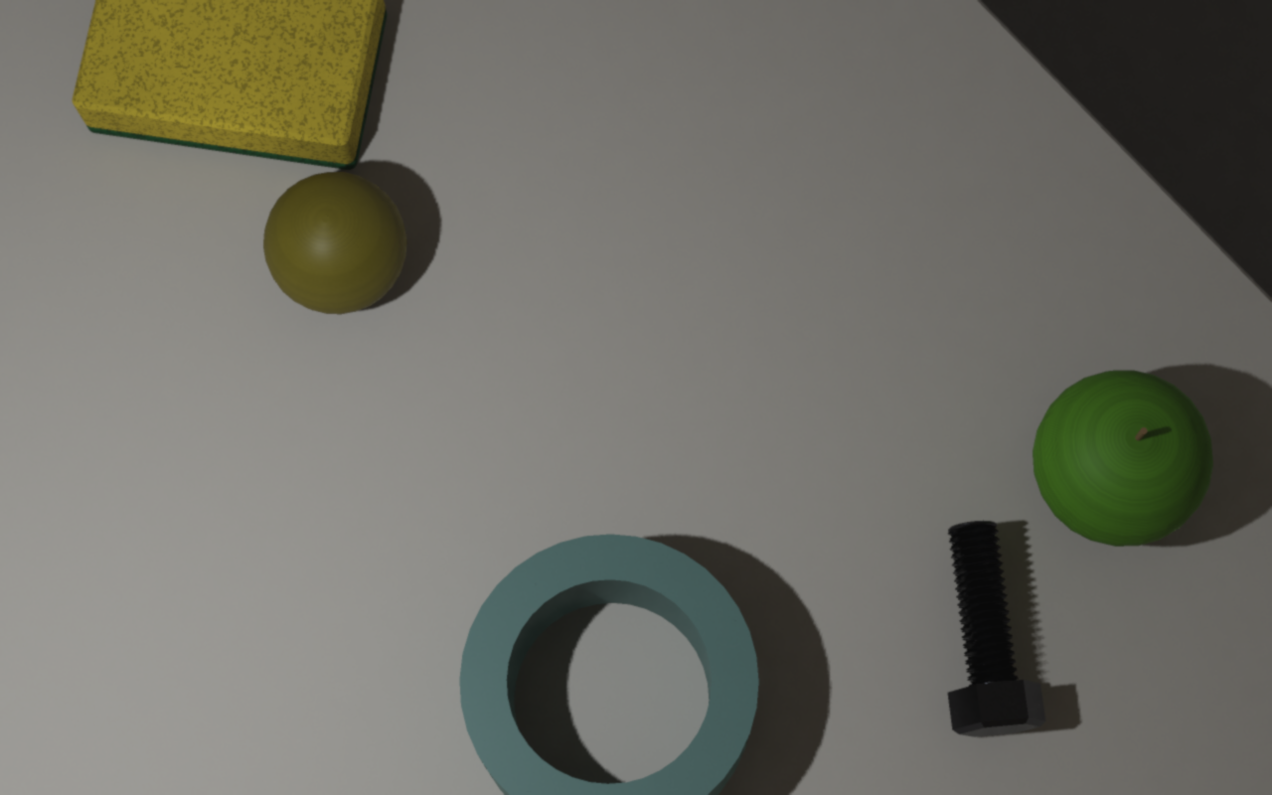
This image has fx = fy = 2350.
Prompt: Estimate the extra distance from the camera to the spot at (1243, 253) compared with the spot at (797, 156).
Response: 750 millimetres

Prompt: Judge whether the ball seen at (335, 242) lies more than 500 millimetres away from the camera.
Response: yes

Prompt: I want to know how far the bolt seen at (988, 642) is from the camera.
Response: 900 millimetres

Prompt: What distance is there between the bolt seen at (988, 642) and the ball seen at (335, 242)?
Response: 295 millimetres

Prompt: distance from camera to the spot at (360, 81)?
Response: 957 millimetres

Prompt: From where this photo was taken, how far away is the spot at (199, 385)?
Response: 953 millimetres

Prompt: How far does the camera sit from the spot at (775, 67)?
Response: 988 millimetres

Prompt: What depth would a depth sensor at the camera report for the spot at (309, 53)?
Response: 959 millimetres

